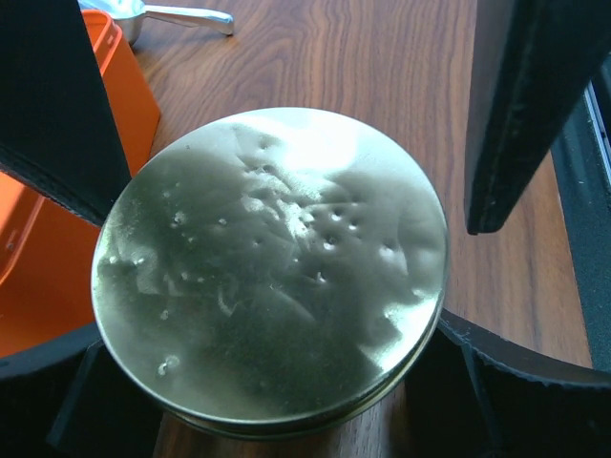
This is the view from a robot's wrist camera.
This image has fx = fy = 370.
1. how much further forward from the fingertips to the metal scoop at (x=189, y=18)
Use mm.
235mm.
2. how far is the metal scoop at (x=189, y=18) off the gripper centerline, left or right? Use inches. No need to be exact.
Left by 3in.
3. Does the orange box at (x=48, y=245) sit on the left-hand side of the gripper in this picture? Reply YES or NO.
YES.
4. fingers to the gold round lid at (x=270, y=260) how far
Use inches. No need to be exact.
3in.
